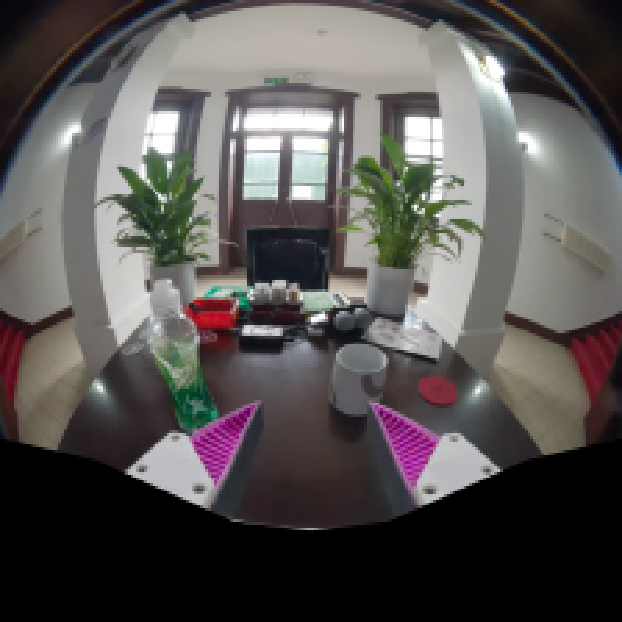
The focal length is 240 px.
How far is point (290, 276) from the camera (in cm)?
116.5
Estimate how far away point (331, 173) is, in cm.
333.6
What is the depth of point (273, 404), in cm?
39.6
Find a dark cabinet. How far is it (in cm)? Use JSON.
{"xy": [284, 256], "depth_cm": 114.2}
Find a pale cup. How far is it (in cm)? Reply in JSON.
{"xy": [359, 376], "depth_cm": 34.7}
